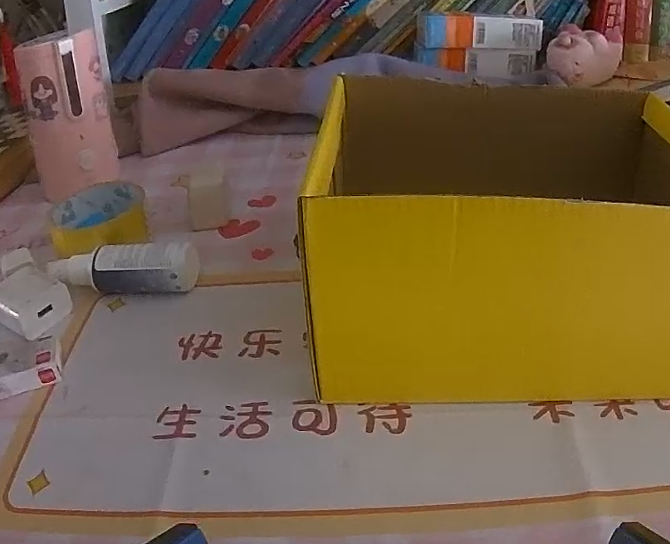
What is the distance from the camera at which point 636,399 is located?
0.308 meters

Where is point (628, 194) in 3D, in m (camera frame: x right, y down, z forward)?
(0.233, -0.070, 0.461)

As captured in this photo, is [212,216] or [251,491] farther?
[212,216]

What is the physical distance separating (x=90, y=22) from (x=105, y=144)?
0.228m

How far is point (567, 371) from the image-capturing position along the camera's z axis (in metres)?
0.301

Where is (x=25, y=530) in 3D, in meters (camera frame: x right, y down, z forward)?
(-0.156, 0.118, 0.258)

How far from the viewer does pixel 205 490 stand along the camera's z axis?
0.276 meters

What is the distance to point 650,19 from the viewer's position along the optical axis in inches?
29.31

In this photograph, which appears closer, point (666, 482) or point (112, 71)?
point (666, 482)

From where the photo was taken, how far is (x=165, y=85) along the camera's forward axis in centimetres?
67.9

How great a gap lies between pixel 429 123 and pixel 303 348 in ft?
0.655

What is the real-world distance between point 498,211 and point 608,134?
24.4cm

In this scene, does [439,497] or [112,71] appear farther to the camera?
[112,71]

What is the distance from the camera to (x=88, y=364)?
0.362 meters

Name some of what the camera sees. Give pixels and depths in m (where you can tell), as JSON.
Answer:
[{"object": "yellow tape roll", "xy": [97, 218]}, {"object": "wooden block", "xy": [205, 198], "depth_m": 0.485}, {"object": "small red-edged box", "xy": [18, 379], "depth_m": 0.339}, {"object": "white-capped bottle", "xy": [135, 267], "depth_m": 0.405}, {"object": "open yellow cardboard box", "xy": [533, 301], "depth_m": 0.279}, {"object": "white charger", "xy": [30, 310], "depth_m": 0.383}]

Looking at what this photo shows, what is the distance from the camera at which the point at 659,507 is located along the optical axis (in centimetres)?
24.7

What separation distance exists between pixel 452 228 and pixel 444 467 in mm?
112

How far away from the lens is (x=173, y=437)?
30.7 cm
